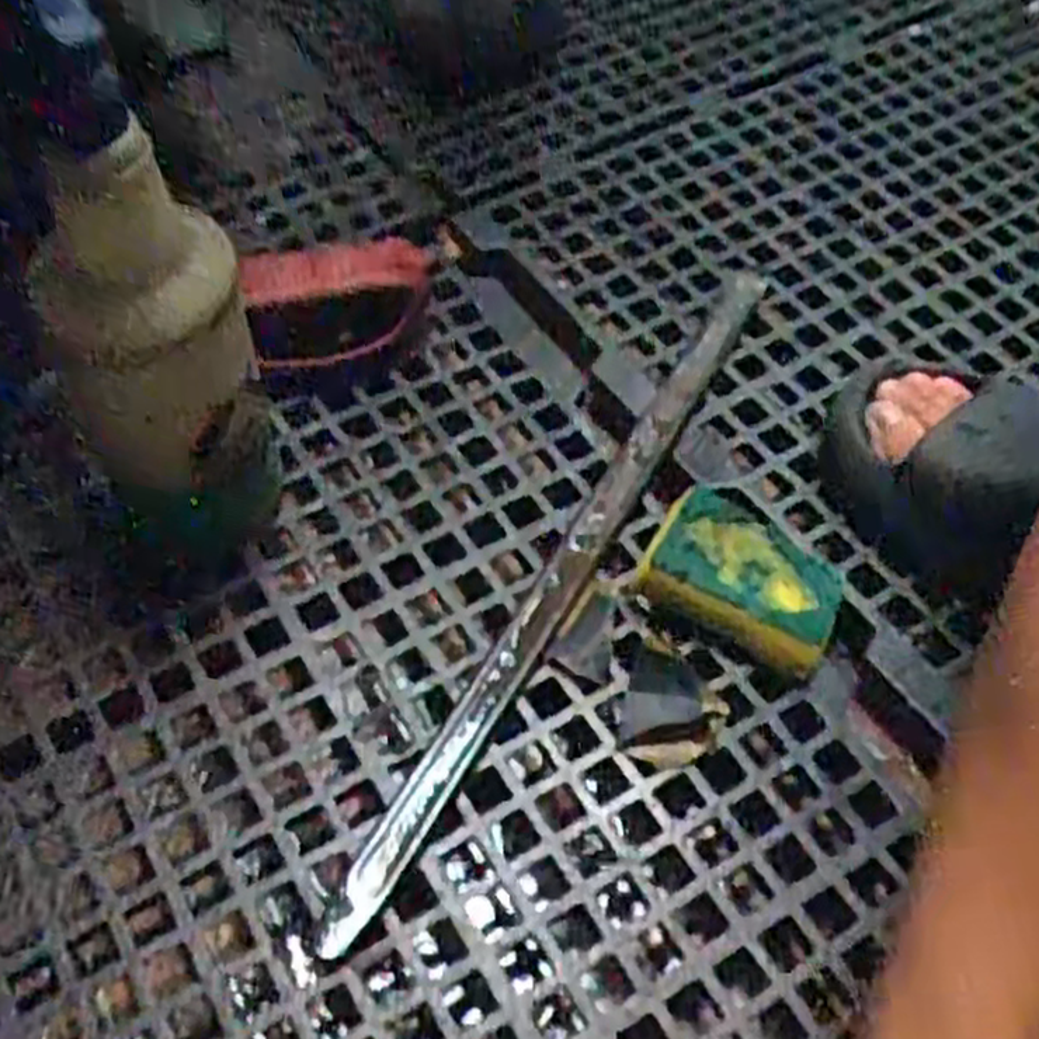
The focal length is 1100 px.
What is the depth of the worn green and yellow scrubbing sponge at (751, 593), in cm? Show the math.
Edges: (655, 533), (833, 634)
Actual span ≈ 10.4 cm
Span in pixels = √((833 - 655)² + (634 - 533)²) = 205 px
Depth = focal length · actual span / span in pixels = 1100 · 10.4 / 205 = 55.8 cm
